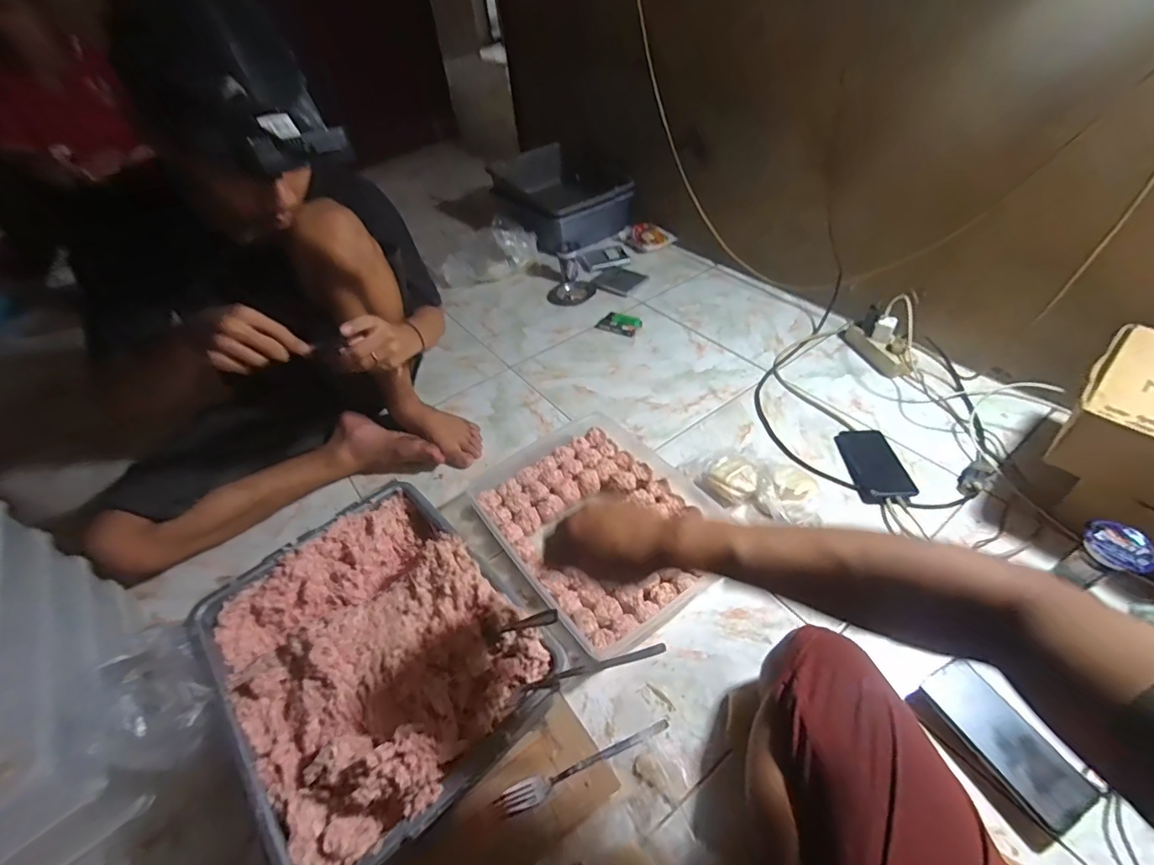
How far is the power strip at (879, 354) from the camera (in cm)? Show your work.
Edge pixels: (842, 331), (906, 374)
True size ≈ 16.0 cm
Size in pixels = √((906 - 842)² + (374 - 331)²) = 77 px
Focal length ≈ 500 px
Distance = focal length · true size / size in pixels = 500 · 16.0 / 77 = 103.9 cm
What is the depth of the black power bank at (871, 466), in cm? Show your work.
Edge pixels: (850, 430), (893, 501)
True size ≈ 13.7 cm
Size in pixels = √((893 - 850)² + (501 - 430)²) = 83 px
Distance = focal length · true size / size in pixels = 500 · 13.7 / 83 = 82.5 cm
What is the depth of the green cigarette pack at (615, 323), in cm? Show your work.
Edge pixels: (600, 319), (639, 328)
True size ≈ 9.5 cm
Size in pixels = √((639 - 600)² + (328 - 319)²) = 40 px
Distance = focal length · true size / size in pixels = 500 · 9.5 / 40 = 118.8 cm
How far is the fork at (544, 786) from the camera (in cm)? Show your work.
Edge pixels: (500, 808), (669, 724)
True size ≈ 21.1 cm
Size in pixels = √((669 - 500)² + (808 - 724)²) = 189 px
Distance = focal length · true size / size in pixels = 500 · 21.1 / 189 = 55.8 cm
